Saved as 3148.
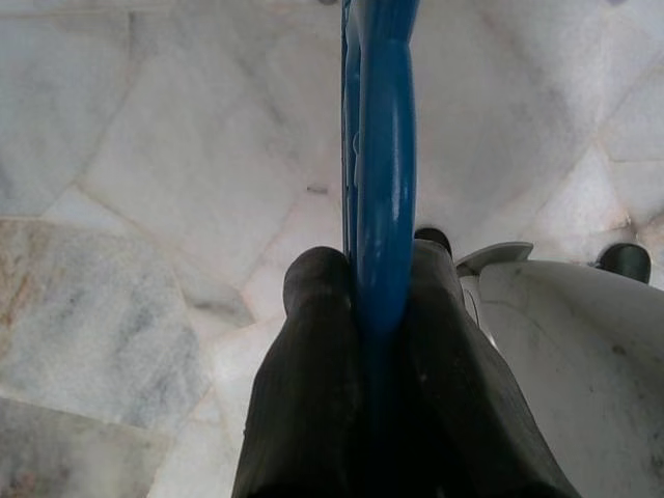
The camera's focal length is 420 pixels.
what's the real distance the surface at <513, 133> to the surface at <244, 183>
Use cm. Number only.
39.5

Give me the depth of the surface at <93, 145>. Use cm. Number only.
64.0

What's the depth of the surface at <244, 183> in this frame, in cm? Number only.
62.8

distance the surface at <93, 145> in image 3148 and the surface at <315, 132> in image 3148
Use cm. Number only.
34.7

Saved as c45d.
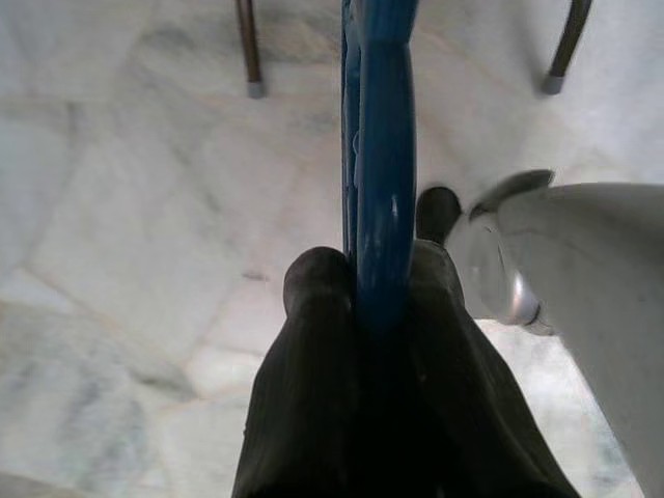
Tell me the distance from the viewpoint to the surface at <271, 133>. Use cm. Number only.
59.7

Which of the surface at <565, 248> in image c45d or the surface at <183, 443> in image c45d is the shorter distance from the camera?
surface at <565, 248> in image c45d

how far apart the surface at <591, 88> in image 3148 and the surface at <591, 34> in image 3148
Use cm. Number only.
7.2

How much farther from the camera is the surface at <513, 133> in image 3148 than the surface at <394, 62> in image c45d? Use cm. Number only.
52.0

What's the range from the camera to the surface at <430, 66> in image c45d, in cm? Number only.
56.6

